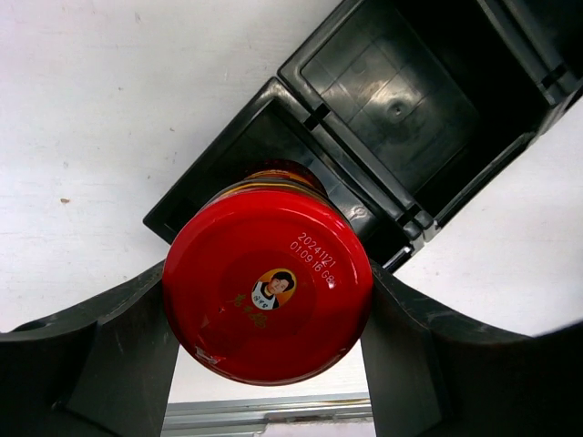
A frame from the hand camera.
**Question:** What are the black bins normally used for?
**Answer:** They are normally used for storing and sorting items.

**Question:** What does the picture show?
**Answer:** A gripper holds a red-lidded jar above black plastic bins on a white surface.

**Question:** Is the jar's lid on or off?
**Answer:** The lid is on the jar.

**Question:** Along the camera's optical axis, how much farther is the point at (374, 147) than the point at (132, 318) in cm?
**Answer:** 20.9 centimetres.

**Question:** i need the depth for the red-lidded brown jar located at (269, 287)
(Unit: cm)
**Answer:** 10.7 centimetres.

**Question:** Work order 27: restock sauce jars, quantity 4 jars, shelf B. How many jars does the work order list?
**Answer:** The work order lists 4 jars.

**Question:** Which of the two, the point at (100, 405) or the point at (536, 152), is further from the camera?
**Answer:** The point at (536, 152).

